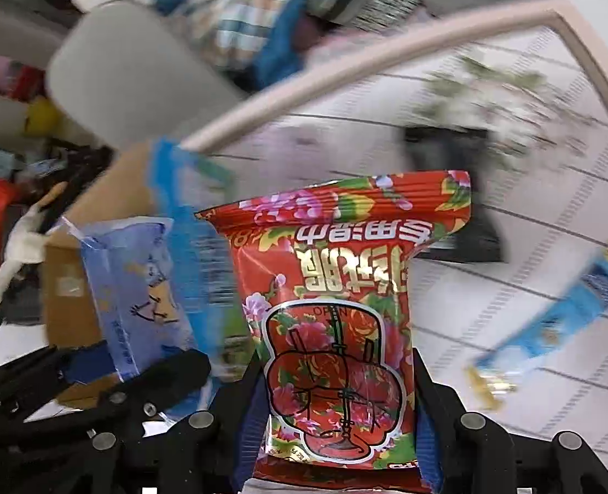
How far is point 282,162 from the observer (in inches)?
13.52

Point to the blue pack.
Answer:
[131,291]

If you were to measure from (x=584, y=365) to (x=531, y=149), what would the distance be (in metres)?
0.19

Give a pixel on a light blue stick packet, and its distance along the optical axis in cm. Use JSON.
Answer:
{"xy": [562, 313], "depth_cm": 19.2}

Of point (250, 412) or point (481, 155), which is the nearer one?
point (250, 412)

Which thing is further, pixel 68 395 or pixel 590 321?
pixel 68 395

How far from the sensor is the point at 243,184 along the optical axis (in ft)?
1.19

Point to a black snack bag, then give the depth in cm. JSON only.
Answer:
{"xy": [480, 239], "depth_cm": 23.3}

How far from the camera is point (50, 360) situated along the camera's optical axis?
138 millimetres

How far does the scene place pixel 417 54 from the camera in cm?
28.8

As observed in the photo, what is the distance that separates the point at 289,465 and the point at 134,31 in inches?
31.12

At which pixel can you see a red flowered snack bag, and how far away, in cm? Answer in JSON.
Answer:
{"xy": [338, 318], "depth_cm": 9.5}

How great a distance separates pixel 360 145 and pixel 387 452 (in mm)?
268

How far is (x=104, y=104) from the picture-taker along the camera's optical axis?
0.70 metres

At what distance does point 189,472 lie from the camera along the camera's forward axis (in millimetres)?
60

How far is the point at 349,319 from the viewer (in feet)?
0.31

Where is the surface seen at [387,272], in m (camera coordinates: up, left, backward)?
(-0.007, -0.022, -0.089)

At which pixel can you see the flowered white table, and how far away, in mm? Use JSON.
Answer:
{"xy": [583, 170], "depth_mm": 207}

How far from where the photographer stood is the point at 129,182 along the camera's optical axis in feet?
1.11

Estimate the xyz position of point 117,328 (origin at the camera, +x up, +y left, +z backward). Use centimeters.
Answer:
(-4.1, 10.0, -15.7)

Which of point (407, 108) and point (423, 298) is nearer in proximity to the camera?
point (423, 298)

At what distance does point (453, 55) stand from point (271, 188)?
0.23 metres
